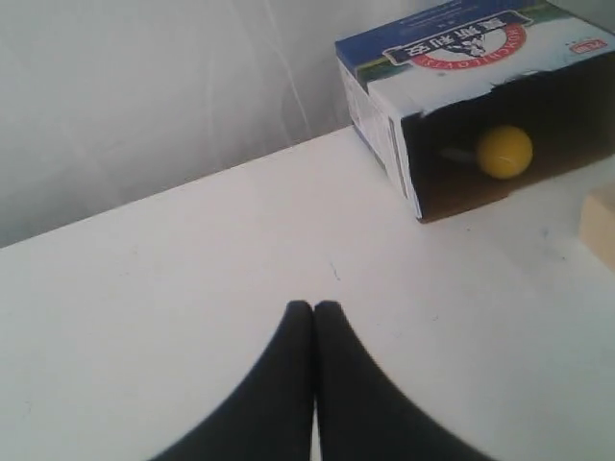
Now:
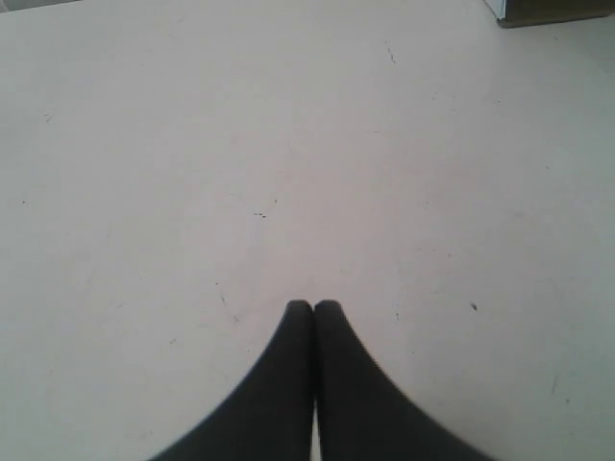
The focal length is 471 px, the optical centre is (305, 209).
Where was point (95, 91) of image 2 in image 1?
[59, 363]
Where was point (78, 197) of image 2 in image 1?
out of view
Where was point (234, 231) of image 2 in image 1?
out of view
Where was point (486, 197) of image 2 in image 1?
hidden
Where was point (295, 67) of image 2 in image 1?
[243, 296]
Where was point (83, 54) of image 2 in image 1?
[39, 313]
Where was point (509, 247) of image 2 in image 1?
out of view
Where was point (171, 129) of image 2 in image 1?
[140, 401]
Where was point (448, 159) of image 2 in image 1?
hidden
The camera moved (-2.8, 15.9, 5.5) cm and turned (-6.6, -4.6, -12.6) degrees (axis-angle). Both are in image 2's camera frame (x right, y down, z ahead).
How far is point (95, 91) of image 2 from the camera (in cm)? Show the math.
In image 1: (59, 363)
Lens distortion: small
Without the rotation = (59, 363) rotated by (6.6, 4.6, 12.6) degrees = (90, 251)
Shift in y = 251 - 91 = 160 px
Pixels from centre = 251 - 209 = 42 px
Depth = (focal length * move down - pixels from centre * move ahead) / shift = (471 * 15.9 - 42 * 5.5) / 160 = (7488.9 - 231) / 160 = 7257.9 / 160 = 45.4 cm
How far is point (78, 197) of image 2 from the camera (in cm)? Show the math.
In image 1: out of view, so can't triangulate
Estimated depth: about 35.5 cm
